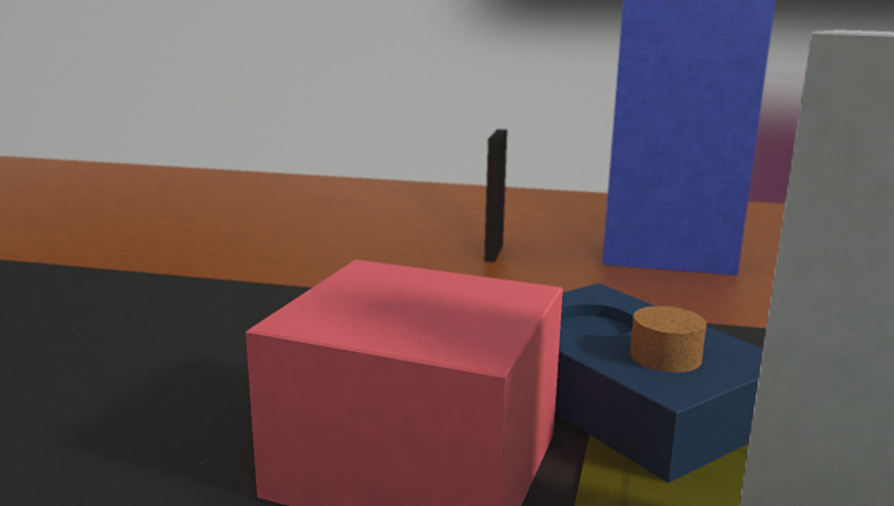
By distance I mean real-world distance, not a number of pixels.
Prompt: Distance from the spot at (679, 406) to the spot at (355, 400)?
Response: About 4.7 in.

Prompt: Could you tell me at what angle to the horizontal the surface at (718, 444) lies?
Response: About 90°.

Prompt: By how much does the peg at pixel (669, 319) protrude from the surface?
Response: About 0.7 in.

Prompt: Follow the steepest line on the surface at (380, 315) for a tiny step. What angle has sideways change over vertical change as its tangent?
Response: About 90°.

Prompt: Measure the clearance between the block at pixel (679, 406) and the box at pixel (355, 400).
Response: About 0.4 in.

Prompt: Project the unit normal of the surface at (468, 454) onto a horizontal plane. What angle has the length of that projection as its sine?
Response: About 90°.

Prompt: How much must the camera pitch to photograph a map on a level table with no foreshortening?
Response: About 72°.

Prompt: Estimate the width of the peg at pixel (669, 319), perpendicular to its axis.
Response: About 1.1 in.

